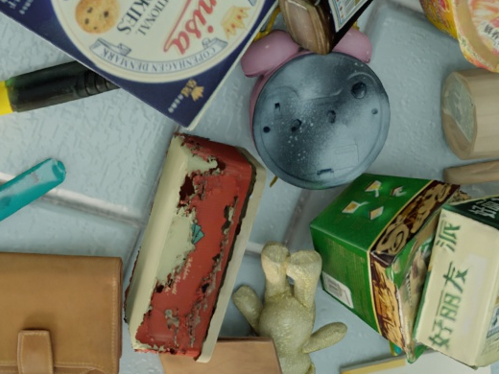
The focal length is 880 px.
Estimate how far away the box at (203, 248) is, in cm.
71.1
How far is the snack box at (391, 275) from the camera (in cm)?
73.5
